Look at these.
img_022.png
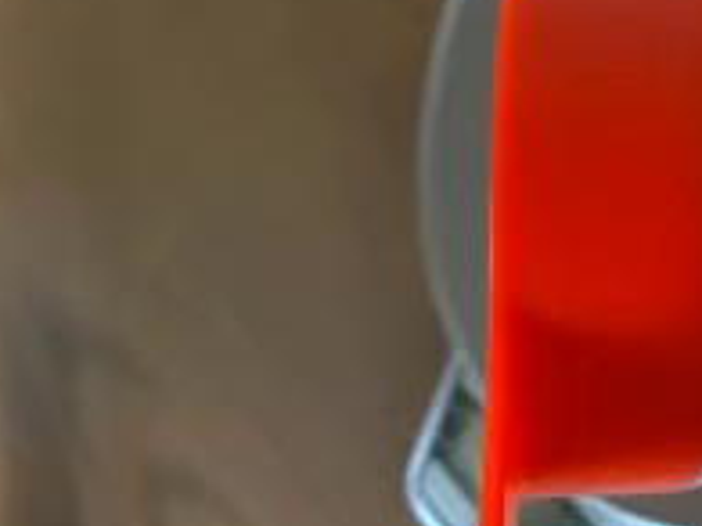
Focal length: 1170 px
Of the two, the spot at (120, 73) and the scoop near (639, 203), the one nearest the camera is the scoop near (639, 203).
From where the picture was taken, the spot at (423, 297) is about 34 cm away.
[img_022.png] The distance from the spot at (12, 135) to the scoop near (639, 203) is 49 cm.
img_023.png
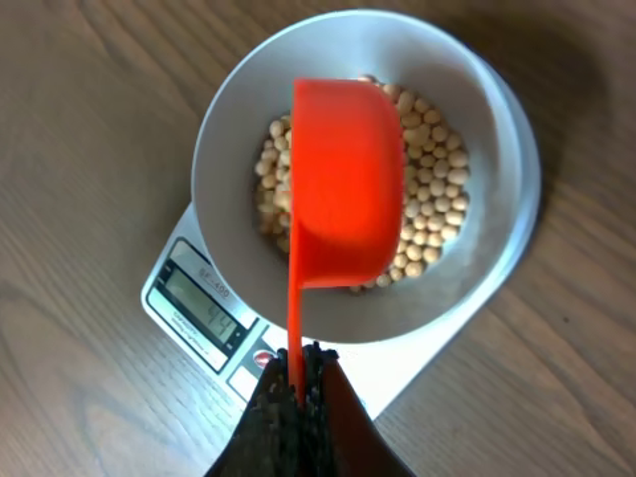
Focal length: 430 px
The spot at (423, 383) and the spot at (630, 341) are 10 cm apart.
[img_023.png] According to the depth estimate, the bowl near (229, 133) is 18 cm from the camera.
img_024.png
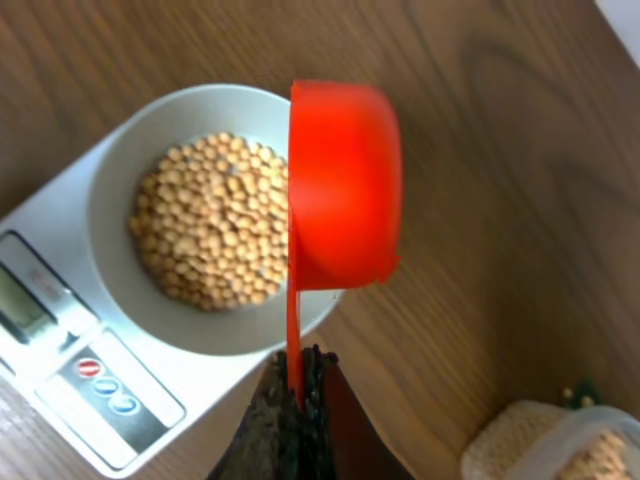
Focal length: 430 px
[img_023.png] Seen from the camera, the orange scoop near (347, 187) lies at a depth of 10 cm.
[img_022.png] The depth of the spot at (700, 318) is 10 cm.
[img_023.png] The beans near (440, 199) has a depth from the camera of 18 cm.
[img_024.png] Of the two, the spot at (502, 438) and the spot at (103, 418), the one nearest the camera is the spot at (103, 418).
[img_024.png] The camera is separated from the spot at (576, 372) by 34 cm.
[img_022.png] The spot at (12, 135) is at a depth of 56 cm.
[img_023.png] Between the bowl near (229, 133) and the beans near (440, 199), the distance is 9 cm.
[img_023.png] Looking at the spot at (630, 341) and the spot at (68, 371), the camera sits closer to the spot at (630, 341).
